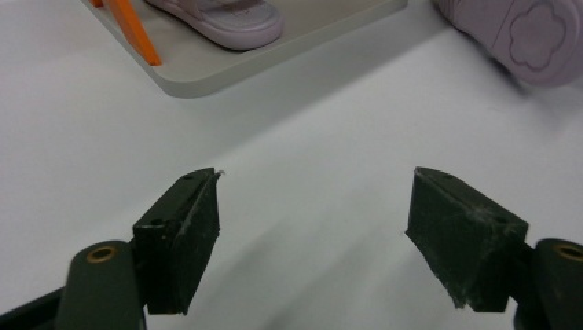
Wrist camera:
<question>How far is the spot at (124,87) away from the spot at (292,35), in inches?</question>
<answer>I get 4.6 inches.</answer>
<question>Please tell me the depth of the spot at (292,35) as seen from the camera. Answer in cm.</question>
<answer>Roughly 21.3 centimeters.</answer>
